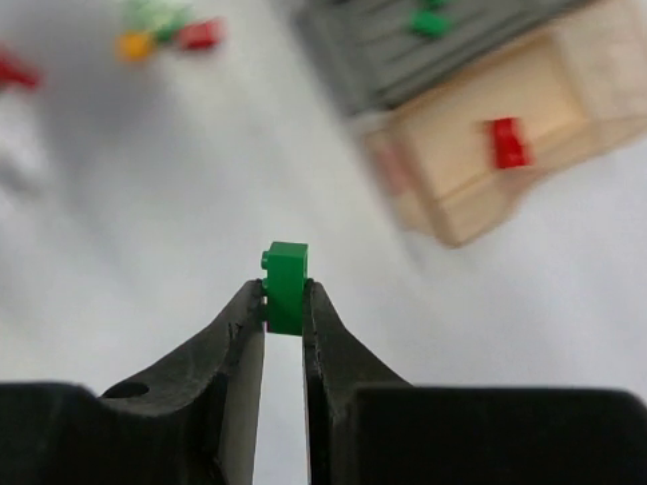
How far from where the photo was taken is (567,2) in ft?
0.941

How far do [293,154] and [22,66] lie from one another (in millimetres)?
162

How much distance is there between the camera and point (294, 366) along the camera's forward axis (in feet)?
1.104

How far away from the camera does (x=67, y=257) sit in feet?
0.978

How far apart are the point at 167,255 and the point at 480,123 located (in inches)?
8.62

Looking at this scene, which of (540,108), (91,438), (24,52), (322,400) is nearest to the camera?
(91,438)

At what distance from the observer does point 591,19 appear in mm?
308

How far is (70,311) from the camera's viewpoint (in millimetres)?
301

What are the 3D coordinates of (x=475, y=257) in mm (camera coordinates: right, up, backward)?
(102, -10, -359)

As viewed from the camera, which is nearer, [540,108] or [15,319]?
[15,319]

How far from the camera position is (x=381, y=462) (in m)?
0.034

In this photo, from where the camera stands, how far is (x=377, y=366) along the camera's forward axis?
89 mm

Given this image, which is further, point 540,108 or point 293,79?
point 540,108

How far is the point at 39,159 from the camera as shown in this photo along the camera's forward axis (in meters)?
0.290

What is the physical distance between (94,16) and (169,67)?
0.049 m

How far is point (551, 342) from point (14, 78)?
15.13 inches

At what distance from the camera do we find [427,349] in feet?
1.172

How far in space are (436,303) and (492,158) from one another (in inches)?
4.09

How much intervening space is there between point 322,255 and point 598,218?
7.98 inches

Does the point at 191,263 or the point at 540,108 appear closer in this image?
the point at 191,263

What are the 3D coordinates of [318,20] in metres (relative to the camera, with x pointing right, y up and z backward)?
(-0.003, 0.136, -0.318)

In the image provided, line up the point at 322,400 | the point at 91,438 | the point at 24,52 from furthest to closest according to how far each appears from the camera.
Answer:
the point at 24,52 → the point at 322,400 → the point at 91,438

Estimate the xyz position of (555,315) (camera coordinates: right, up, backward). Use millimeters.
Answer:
(164, -52, -378)
